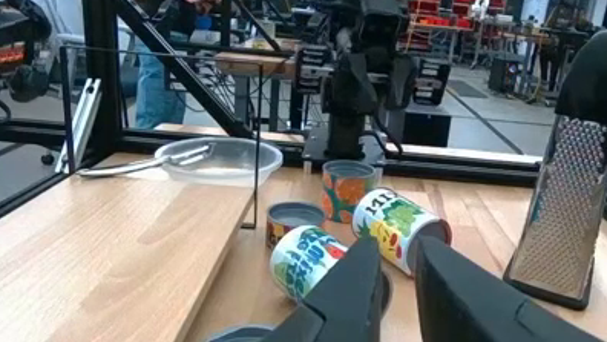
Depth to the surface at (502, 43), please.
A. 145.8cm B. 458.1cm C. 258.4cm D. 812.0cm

B. 458.1cm

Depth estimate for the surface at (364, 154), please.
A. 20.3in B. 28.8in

B. 28.8in

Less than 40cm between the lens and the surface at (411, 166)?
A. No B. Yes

A. No

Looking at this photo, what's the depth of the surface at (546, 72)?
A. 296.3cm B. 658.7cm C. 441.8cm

C. 441.8cm

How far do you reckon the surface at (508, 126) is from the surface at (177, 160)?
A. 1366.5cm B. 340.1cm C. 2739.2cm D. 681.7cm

B. 340.1cm

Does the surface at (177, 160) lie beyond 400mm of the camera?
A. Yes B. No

A. Yes

